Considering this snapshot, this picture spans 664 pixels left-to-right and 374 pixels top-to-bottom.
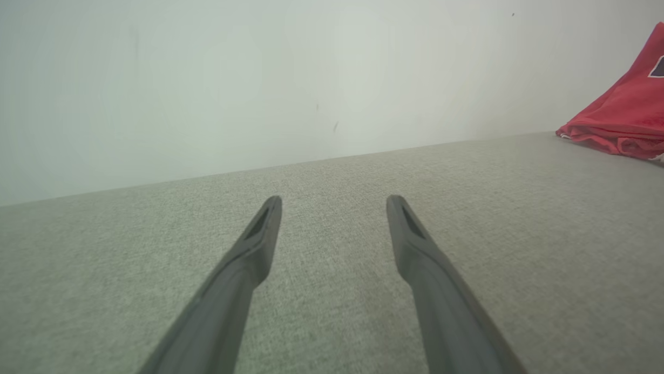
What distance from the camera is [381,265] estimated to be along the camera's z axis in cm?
12.8

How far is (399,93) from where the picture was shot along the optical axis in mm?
491

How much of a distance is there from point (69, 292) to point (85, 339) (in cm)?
3.3

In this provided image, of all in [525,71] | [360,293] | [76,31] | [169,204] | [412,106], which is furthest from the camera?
[525,71]

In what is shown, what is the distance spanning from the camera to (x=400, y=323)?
0.10m

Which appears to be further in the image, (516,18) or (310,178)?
(516,18)

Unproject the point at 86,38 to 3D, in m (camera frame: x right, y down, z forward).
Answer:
(-0.288, -0.175, 0.296)

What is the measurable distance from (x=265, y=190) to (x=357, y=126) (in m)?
0.32

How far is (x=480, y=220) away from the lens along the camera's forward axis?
0.16 meters

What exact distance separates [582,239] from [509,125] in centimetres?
61.0

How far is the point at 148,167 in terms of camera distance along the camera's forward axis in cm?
37.5

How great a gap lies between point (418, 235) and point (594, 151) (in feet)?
1.10

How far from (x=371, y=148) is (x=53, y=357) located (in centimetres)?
48.5

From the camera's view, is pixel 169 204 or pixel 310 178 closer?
pixel 169 204

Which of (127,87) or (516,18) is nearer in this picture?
(127,87)

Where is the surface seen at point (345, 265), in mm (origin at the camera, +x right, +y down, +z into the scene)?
(7, 39, 127)

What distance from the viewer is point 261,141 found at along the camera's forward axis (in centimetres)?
42.7

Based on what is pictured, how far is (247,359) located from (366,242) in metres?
0.08

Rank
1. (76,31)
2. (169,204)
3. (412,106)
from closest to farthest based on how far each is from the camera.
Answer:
(169,204)
(76,31)
(412,106)

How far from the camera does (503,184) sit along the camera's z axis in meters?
0.21

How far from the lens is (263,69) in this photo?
38.7cm

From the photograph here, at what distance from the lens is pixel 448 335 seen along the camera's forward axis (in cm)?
6.0

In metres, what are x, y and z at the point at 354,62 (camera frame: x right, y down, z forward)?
(0.038, -0.203, 0.435)
